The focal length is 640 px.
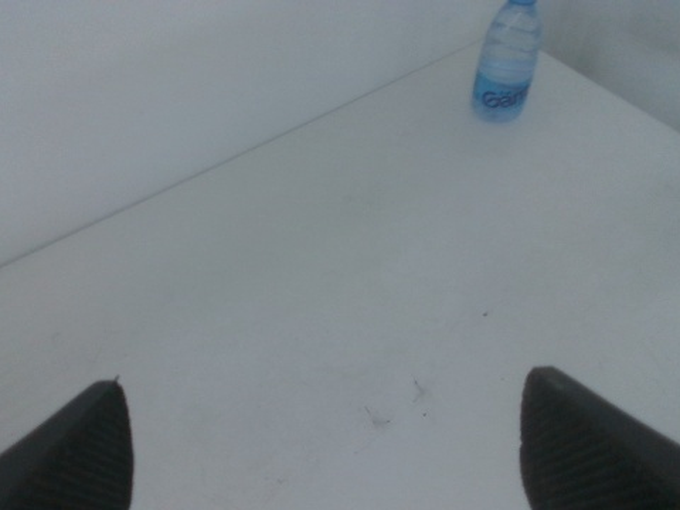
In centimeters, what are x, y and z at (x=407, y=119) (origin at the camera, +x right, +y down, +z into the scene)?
(8.2, -16.6, 79.4)

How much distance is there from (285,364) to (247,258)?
0.449ft

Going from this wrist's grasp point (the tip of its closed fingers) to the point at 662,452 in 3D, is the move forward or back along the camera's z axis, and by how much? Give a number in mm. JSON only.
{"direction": "back", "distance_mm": 33}

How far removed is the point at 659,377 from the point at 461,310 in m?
0.174

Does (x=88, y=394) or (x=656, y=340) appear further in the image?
(x=656, y=340)

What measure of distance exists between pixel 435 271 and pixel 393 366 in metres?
0.117

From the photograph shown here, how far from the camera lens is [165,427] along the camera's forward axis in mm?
550

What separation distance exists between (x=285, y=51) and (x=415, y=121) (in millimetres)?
184

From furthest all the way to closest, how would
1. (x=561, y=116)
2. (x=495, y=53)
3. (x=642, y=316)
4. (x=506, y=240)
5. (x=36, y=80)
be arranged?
1. (x=561, y=116)
2. (x=495, y=53)
3. (x=506, y=240)
4. (x=642, y=316)
5. (x=36, y=80)

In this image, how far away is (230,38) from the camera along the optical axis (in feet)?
2.150

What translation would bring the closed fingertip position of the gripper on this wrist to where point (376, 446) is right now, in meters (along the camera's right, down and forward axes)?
(0.032, 0.128, 0.416)

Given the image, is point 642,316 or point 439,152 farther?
point 439,152

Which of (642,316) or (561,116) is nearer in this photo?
(642,316)

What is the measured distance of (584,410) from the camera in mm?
99

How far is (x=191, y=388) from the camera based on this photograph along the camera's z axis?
57.3 cm

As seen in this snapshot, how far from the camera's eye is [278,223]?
70.1 centimetres

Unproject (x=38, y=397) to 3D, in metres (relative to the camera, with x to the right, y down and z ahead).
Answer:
(-0.273, 0.129, 0.571)

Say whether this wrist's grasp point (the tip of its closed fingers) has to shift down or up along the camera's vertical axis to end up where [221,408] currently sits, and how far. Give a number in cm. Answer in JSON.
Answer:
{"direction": "down", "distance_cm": 10.4}

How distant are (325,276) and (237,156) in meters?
0.213

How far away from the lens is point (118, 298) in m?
0.640

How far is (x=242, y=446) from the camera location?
1.765 feet

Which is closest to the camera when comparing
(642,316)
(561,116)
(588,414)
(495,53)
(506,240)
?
(588,414)

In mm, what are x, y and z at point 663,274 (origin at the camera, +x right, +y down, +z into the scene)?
(311, 18, 640)

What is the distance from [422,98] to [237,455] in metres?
0.500

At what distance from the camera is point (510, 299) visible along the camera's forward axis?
624 mm

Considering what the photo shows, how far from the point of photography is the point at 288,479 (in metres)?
0.520

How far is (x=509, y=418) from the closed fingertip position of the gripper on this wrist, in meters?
0.465
